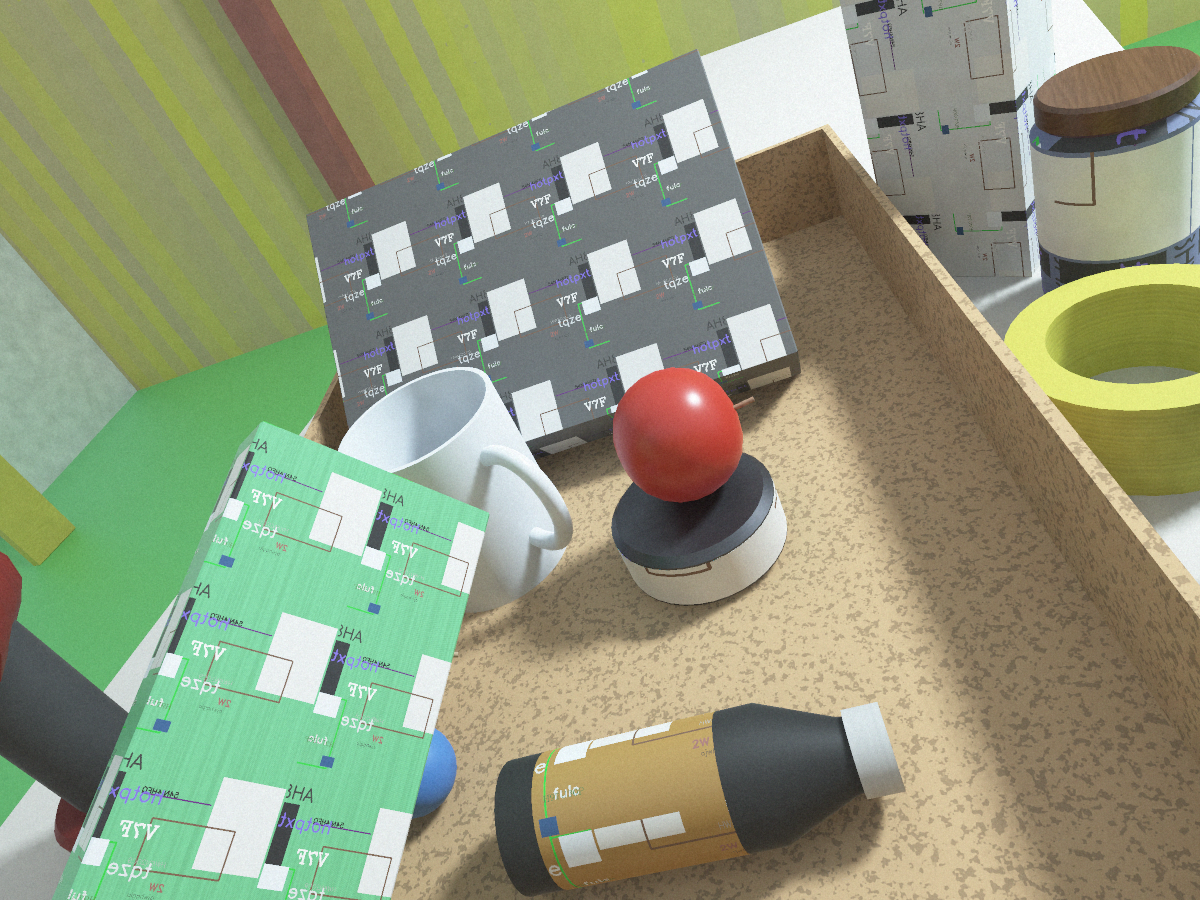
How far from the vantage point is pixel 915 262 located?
17.62 inches

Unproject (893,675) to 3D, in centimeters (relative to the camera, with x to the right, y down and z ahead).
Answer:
(11.9, 9.1, 33.4)

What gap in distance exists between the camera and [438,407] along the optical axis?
482mm

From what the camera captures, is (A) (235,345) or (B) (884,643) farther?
(A) (235,345)

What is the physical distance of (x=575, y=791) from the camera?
29.2cm

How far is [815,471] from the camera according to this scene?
0.443 m

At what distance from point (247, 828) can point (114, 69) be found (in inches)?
129.91

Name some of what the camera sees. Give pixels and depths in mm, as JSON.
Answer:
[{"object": "bottle", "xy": [685, 793], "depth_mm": 279}, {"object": "mug", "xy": [471, 474], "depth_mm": 413}]

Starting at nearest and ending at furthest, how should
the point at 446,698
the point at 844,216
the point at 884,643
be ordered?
the point at 884,643 < the point at 446,698 < the point at 844,216

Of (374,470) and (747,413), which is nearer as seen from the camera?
(374,470)

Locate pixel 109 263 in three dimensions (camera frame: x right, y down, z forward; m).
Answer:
(-1.956, -0.744, 3.283)

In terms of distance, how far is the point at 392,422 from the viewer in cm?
47.5

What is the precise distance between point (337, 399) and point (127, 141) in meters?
3.010

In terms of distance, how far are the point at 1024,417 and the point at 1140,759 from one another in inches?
5.20

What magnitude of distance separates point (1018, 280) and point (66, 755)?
57.8 cm

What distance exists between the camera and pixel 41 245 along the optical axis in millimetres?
3258

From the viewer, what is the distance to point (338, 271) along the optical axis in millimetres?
559

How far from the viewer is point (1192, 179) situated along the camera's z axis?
0.401 metres
